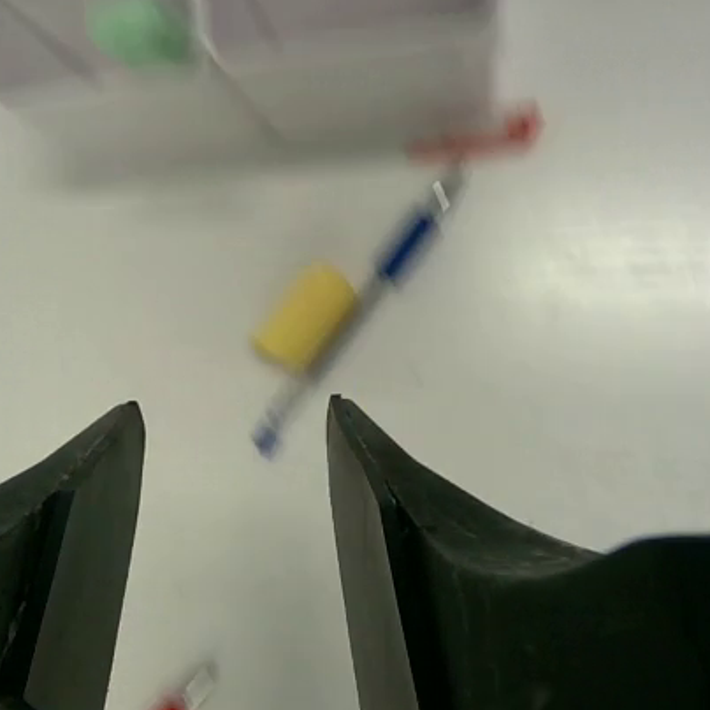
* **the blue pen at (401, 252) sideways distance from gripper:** 0.061 m to the right
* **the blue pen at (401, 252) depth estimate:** 0.268 m
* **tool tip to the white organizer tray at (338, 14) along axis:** 0.182 m
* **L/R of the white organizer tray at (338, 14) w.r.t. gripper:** Right
